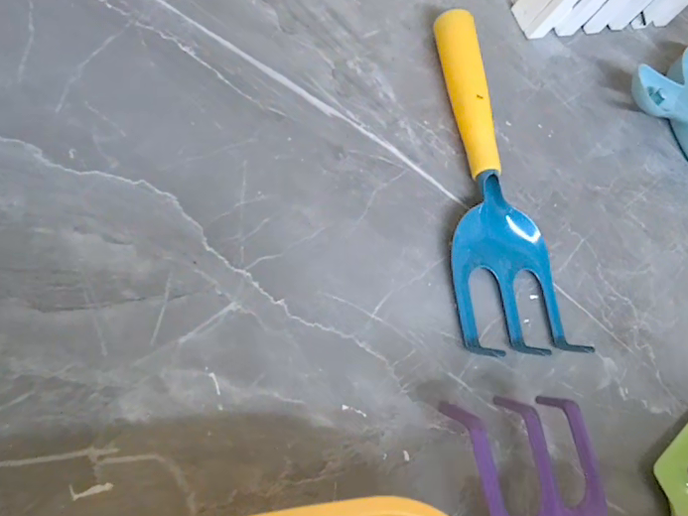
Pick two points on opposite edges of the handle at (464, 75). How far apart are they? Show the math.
Actual span ≈ 10.0 cm
Edges: (451, 10), (483, 171)
Span in pixels = √((483 - 451)² + (171 - 10)²) = 164 px
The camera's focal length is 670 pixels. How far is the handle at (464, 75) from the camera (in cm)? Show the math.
Distance from the camera = focal length · actual span / span in pixels = 670 · 10.0 / 164 = 40.9 cm
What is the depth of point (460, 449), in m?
0.324
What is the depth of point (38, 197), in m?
0.255
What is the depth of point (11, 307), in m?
0.237
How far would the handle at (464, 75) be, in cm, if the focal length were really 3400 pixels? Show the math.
Distance from the camera = focal length · actual span / span in pixels = 3400 · 10.0 / 164 = 207.3 cm
